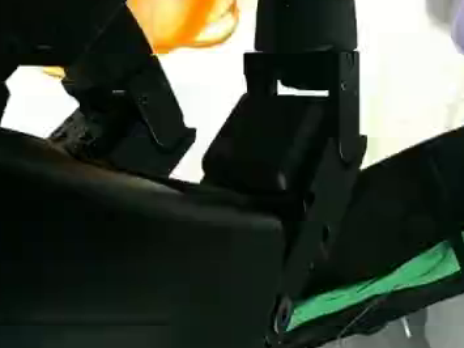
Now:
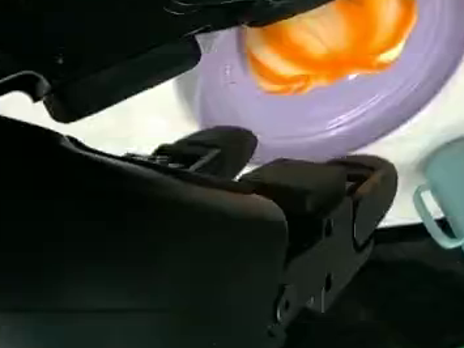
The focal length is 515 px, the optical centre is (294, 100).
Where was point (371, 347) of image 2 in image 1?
out of view
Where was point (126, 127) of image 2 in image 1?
[376, 40]
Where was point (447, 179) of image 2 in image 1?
out of view
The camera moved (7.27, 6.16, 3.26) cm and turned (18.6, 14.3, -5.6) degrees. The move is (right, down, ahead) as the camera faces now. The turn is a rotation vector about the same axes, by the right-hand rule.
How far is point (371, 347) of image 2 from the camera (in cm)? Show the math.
Same point in image 1: out of view, so can't triangulate
Depth ≈ 80.8 cm
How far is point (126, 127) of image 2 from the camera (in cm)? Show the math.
Same point in image 1: (376, 40)
Lens distortion: small
Without the rotation = (376, 40) rotated by (-18.6, -14.3, 5.6) degrees = (243, 211)
Parallax in x = 243 − 126 = 117 px
Pixels from centre = 243 − 294 = -51 px
Depth = (focal length × move right − pixels from centre × move ahead) / parallax = (515 × 7.27 − (-51) × 3.26) / 117 = (3744.05 − (-166.26)) / 117 = 3910.31 / 117 = 33.4 cm
